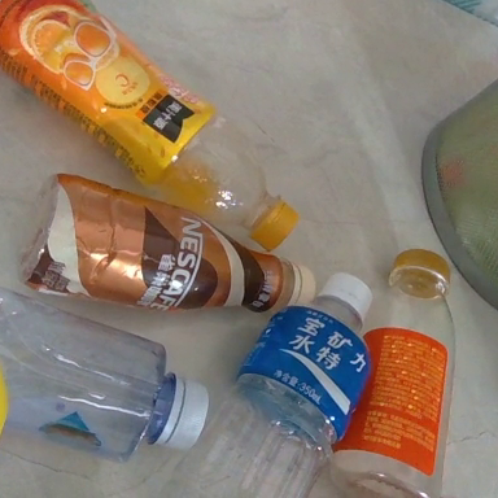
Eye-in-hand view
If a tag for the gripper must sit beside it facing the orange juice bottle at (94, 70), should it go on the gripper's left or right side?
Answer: left
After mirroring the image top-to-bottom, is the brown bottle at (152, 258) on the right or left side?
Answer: left
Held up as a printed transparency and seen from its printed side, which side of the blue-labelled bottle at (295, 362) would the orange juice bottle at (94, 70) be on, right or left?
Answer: left
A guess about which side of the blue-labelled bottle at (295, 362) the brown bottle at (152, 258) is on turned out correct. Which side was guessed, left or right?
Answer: left
